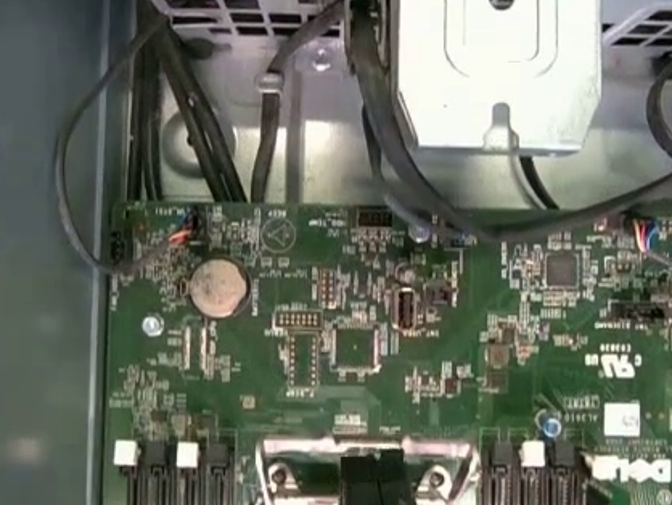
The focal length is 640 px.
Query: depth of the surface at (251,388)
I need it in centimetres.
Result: 23 centimetres.
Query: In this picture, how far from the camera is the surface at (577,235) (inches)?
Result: Maybe 9 inches.
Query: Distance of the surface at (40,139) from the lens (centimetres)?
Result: About 18 centimetres.
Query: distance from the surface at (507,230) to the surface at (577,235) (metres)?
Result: I'd say 0.03 metres.
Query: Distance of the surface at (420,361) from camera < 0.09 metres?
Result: No.
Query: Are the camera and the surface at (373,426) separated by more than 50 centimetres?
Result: No.
